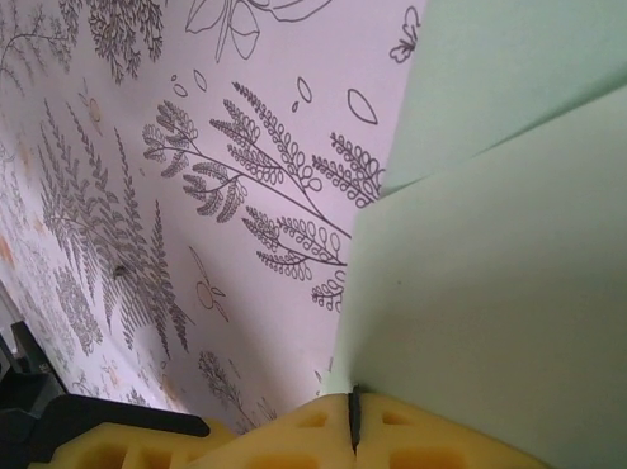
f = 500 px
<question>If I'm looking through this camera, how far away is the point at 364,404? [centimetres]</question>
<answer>Somewhere near 8.3 cm.</answer>
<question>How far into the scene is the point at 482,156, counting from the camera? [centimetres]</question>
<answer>5.9 cm from the camera.</answer>
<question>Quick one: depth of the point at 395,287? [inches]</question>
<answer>That's 3.0 in.</answer>
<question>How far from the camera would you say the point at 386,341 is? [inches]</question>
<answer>That's 3.2 in.</answer>
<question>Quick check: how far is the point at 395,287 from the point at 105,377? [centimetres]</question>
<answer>About 23.3 cm apart.</answer>
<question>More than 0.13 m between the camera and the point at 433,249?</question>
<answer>Nope.</answer>
